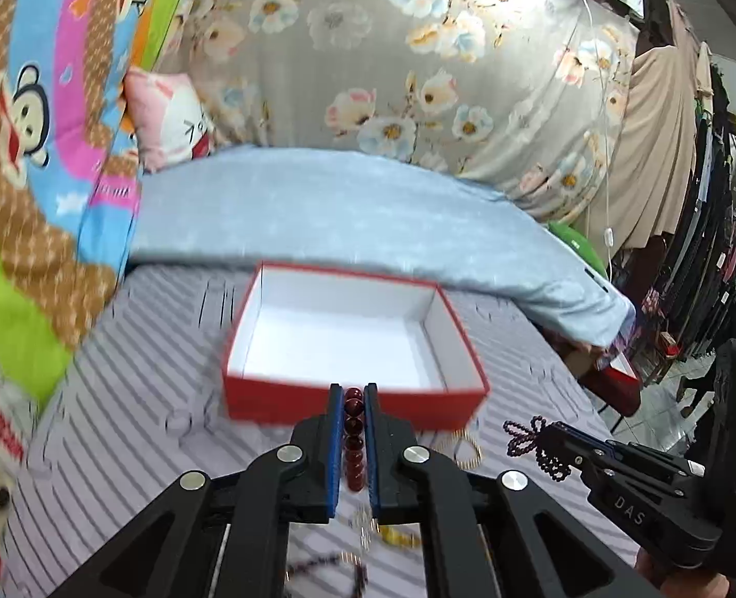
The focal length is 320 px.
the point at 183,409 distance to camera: 24.3 cm
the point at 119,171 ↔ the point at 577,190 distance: 156.0 cm
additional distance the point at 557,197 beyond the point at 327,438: 106.6 cm
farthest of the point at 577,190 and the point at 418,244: the point at 577,190
